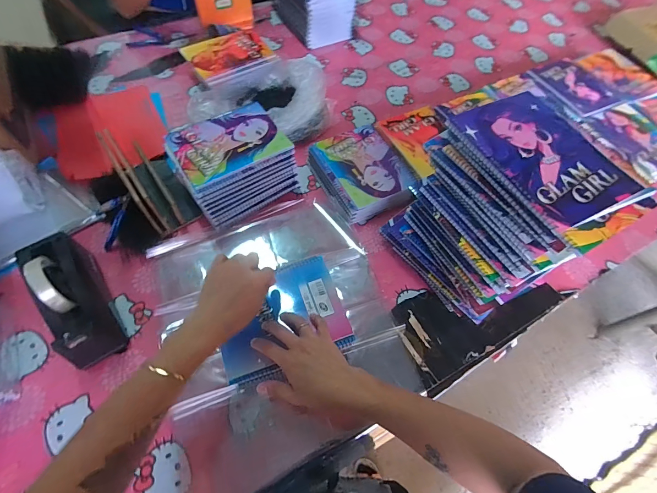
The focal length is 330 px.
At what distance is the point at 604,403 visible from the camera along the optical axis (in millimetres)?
1434

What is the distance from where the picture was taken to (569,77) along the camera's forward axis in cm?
91.7

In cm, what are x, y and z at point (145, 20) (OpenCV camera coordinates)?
(-60.0, -74.1, 109.3)

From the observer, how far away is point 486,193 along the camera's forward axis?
43.6 centimetres

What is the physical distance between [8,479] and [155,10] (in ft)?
4.124

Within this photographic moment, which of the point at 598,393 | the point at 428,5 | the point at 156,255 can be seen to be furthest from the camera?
the point at 598,393

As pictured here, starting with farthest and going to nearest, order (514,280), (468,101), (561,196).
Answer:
(468,101) > (514,280) > (561,196)

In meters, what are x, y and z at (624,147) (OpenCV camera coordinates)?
(0.712, -0.237, 0.800)

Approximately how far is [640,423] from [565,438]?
0.331m

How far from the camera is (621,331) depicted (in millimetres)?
1622

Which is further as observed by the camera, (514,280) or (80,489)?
(514,280)

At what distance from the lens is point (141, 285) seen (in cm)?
60.4

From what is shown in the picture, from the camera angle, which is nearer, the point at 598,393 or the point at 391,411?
the point at 391,411

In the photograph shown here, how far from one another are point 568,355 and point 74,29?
3.147 meters

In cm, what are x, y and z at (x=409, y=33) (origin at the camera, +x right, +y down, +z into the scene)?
(26.1, -68.5, 107.1)

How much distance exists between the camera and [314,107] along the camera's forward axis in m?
0.770

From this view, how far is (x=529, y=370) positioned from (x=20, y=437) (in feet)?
5.540

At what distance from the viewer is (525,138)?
428 mm

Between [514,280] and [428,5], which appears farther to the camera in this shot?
[428,5]

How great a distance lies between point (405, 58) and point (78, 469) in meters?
1.148

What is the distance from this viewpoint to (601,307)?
1.631 metres

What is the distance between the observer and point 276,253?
2.165 ft

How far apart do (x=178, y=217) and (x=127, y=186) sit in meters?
0.111
